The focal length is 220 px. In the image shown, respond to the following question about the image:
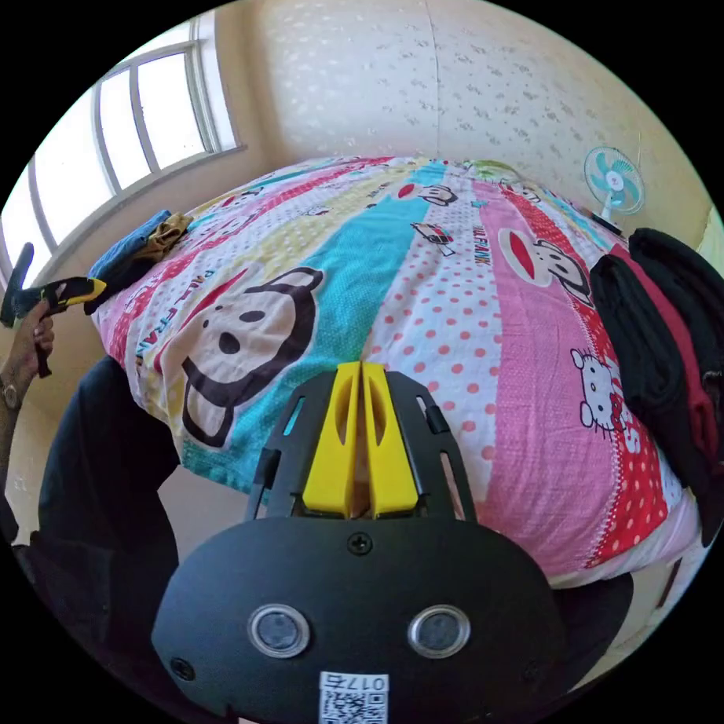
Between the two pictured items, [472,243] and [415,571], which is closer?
[415,571]

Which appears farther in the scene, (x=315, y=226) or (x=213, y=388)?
(x=315, y=226)

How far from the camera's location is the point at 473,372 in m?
0.151

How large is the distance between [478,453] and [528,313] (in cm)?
15.8

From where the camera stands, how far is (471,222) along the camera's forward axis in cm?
34.4

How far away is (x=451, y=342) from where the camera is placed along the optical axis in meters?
0.170

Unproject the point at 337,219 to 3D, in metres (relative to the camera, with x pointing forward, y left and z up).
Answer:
(0.358, 0.045, 0.262)

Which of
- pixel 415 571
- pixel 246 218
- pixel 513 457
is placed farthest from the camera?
pixel 246 218

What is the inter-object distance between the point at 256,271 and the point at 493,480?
32.6cm

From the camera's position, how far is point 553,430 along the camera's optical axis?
0.368 feet

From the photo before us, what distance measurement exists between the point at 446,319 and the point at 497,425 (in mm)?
101

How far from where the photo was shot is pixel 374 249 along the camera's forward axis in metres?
0.275

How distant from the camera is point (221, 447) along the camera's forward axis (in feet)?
0.453

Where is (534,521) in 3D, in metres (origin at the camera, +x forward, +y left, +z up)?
(0.086, -0.106, -0.095)

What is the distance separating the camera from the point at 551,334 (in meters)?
0.163

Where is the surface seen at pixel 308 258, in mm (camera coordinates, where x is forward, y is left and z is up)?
(263, 68, 133)

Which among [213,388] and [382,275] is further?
[382,275]

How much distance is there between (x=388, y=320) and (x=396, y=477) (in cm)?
14.7

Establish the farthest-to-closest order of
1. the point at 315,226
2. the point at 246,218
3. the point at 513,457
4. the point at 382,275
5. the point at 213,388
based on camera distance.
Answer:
the point at 246,218
the point at 315,226
the point at 382,275
the point at 213,388
the point at 513,457

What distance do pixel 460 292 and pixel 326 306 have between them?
0.449 ft

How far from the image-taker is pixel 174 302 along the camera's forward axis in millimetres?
242

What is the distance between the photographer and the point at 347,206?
0.412 metres

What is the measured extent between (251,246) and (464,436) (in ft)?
1.316
